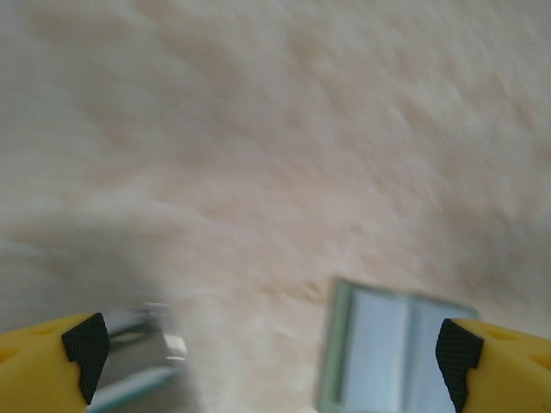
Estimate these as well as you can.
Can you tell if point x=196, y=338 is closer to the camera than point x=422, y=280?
Yes.
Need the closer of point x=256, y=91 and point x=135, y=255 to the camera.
Point x=135, y=255, it seems.
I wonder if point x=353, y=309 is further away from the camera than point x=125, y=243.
Yes.
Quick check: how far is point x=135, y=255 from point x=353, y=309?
Just about 0.180 m.
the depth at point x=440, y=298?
Around 0.318 m.
